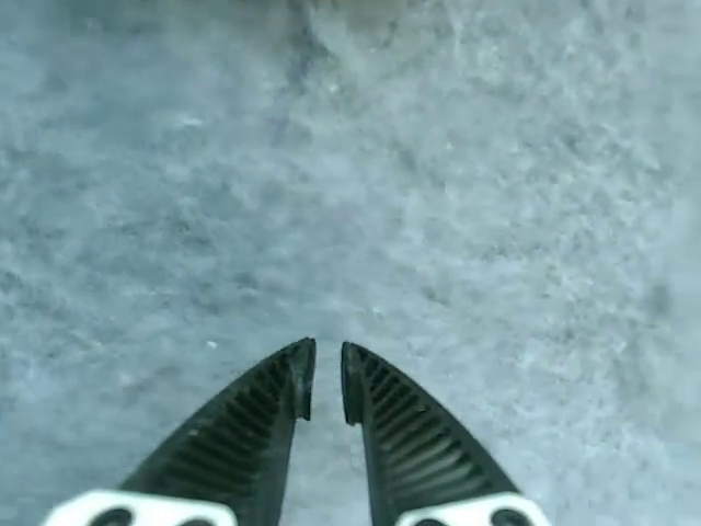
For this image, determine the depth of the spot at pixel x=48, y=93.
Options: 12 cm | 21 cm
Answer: 12 cm
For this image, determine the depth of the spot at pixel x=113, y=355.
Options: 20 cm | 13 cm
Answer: 13 cm
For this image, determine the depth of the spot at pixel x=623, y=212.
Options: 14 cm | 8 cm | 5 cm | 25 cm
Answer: 14 cm
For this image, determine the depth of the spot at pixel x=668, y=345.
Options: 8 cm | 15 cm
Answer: 15 cm
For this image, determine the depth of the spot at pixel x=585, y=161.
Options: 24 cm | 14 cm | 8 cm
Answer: 14 cm
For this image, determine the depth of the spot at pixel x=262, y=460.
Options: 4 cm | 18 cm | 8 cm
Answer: 8 cm
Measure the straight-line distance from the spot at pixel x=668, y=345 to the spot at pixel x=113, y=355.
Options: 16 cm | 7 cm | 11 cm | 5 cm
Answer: 16 cm
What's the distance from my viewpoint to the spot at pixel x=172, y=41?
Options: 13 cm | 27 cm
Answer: 13 cm
